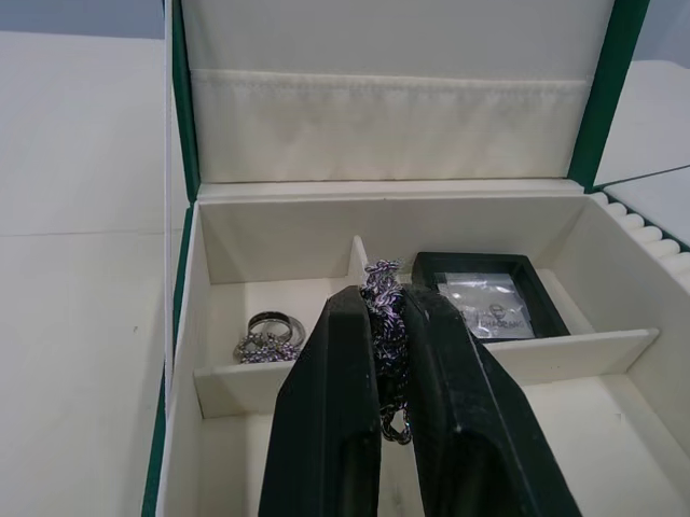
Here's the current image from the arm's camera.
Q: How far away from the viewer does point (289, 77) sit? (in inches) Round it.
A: 8 in
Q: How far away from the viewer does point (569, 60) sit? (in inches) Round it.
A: 9 in
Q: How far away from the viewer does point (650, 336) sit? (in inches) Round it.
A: 8 in
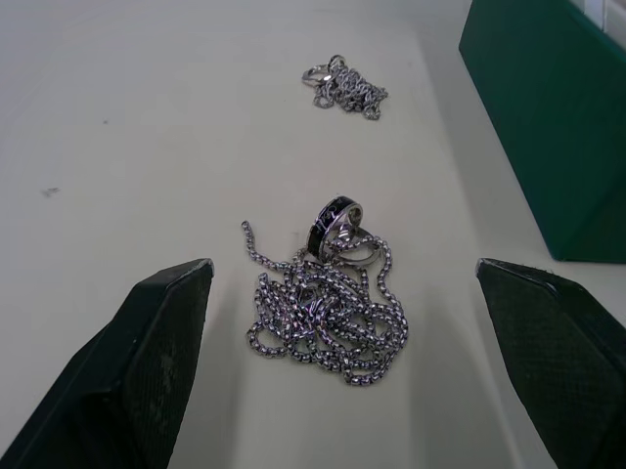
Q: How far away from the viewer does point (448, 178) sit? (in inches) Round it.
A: 6 in
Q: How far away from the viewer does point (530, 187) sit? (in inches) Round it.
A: 6 in
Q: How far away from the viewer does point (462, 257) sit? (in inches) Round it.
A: 5 in
